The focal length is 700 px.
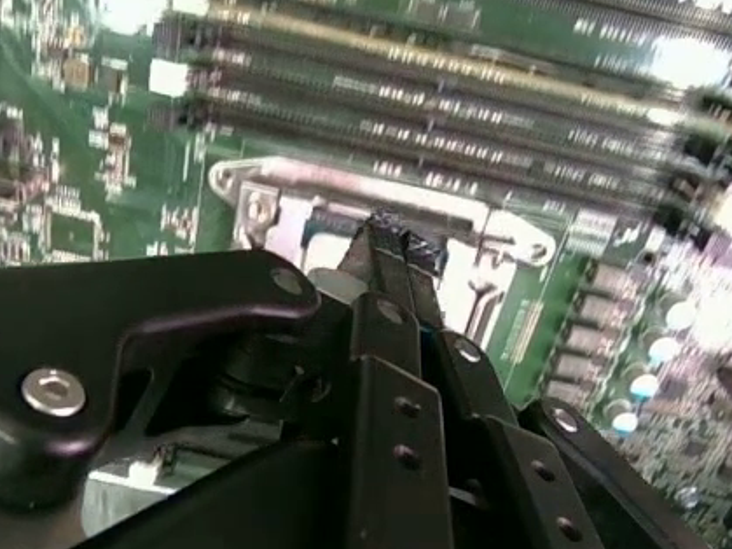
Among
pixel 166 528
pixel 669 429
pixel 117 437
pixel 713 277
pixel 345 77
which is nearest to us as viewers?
pixel 166 528

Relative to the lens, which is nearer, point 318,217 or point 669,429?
point 318,217

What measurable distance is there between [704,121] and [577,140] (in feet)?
0.105

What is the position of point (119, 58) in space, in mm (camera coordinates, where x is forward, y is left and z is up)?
(190, 67, 59)

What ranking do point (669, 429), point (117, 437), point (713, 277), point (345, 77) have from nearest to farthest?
point (117, 437) → point (345, 77) → point (713, 277) → point (669, 429)

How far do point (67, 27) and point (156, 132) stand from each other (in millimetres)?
35

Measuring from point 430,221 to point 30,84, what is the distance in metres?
0.120

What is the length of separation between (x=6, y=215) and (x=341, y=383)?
0.527 feet

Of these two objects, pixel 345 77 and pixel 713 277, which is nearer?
pixel 345 77

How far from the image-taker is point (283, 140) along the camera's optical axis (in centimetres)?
19.5

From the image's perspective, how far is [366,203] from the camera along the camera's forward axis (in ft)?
0.658

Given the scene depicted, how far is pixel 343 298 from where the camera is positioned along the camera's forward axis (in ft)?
0.426

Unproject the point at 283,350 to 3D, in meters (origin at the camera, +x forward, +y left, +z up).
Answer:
(0.108, 0.013, -0.012)

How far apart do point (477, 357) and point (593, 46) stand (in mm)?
98

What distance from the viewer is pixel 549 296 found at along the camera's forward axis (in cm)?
21.3

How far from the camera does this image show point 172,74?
0.568 ft

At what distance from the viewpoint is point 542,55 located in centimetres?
18.3

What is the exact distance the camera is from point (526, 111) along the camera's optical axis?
7.41 inches

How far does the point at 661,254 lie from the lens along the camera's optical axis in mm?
206

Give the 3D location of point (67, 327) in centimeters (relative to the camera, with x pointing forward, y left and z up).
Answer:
(7.9, 3.5, -0.6)

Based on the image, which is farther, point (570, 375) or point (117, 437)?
point (570, 375)

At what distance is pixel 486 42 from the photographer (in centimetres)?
18.2

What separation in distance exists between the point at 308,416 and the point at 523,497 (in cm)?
3.4
